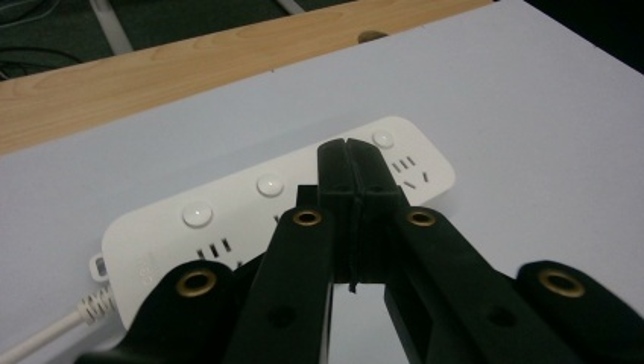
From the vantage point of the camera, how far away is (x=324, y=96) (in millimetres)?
286

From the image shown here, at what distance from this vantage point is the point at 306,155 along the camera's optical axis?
8.12 inches

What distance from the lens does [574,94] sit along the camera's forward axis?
34.9 centimetres

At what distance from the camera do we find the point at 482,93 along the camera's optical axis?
325 mm

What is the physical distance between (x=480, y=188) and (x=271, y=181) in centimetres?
16.7

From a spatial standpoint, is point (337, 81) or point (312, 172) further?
point (337, 81)

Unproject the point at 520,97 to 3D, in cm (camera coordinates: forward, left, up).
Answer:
(33.0, -20.0, 8.5)

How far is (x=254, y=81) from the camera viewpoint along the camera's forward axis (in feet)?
0.927

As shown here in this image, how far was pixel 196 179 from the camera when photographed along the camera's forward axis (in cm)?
22.2

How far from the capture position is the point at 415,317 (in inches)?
2.67

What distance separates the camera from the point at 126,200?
0.205m

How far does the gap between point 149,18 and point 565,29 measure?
1.476 m

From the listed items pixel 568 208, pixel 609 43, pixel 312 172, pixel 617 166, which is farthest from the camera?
pixel 609 43

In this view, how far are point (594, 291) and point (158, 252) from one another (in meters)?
0.162

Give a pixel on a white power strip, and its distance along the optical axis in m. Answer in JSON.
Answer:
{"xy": [227, 220], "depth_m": 0.173}

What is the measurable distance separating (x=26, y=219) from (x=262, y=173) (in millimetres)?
139

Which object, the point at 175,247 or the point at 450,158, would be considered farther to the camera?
the point at 450,158

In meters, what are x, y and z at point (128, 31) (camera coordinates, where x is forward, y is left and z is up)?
(1.300, 0.771, 0.602)
